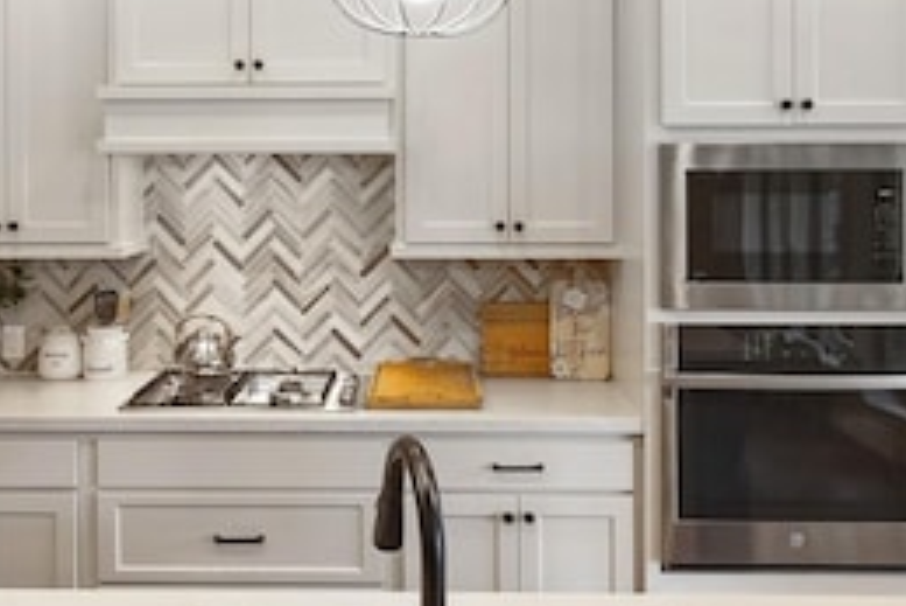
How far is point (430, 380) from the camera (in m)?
2.99
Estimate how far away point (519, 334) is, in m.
3.24
